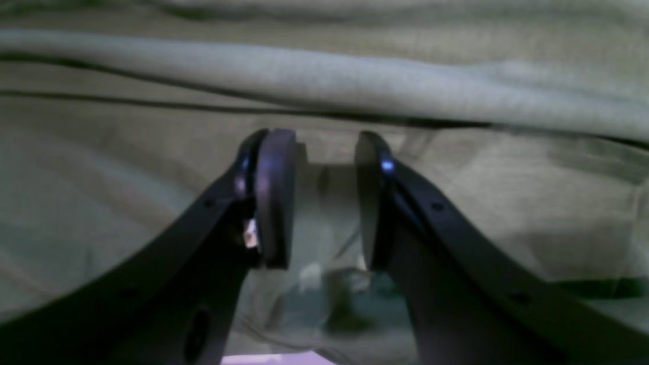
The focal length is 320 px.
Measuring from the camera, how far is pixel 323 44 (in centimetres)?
14.3

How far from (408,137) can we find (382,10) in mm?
55

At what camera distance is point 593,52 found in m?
0.13

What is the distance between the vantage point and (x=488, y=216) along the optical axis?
0.410 feet

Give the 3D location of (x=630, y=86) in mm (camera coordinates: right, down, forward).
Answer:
(127, -40, 132)

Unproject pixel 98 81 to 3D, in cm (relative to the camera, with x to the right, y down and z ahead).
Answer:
(-9.7, -4.4, 13.6)

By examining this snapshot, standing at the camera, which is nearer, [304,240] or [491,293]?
[491,293]

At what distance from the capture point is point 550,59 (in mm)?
132

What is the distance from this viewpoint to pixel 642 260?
0.14 m

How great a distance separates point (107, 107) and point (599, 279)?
220mm

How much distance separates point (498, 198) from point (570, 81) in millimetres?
59

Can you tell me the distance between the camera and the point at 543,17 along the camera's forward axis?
0.13 metres

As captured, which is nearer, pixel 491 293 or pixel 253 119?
pixel 491 293

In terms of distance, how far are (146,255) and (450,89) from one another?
111 mm

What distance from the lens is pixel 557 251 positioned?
126 millimetres

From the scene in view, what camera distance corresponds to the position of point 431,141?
129mm

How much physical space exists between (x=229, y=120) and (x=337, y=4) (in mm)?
66

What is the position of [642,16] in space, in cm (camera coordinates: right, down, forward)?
(12.6, -6.6, 12.4)

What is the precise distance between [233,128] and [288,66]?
3.5cm

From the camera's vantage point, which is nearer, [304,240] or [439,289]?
[439,289]

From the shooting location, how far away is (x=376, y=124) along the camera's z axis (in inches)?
5.12
